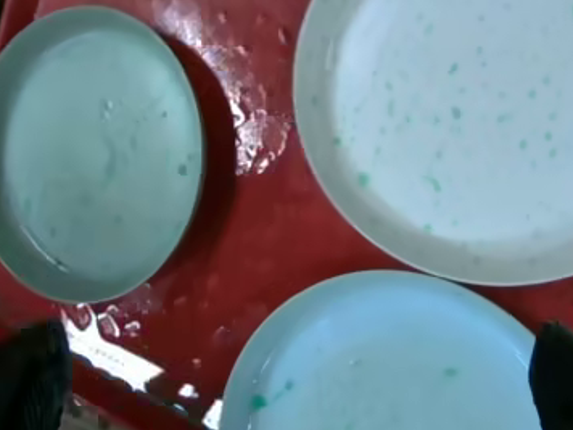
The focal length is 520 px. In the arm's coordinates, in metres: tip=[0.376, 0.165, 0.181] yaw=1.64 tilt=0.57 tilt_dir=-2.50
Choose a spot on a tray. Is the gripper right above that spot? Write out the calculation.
Tray: pixel (256, 219)
Going straight down, the gripper lands at: (417, 238)
Gap right in the image ~ -0.092 m
Gap up in the image ~ 0.005 m
Image right, in the arm's axes = (cos(yaw), sin(yaw)) = (cos(1.64), sin(1.64)) = (-0.069, 0.998)
Image up, in the arm's axes = (-sin(yaw), cos(yaw)) = (-0.998, -0.069)
Move = gap right * image right + gap up * image up = -0.092 * (-0.069, 0.998) + 0.005 * (-0.998, -0.069) = (0.001, -0.092) m
Goal = tip + move = (0.376, 0.165) + (0.001, -0.092) = (0.377, 0.073) m
Distance to move = sqrt(0.001**2 + (-0.092)**2) = 0.092 m
Lined up (within 0.02 m)? 0.092 >= 0.02, so no
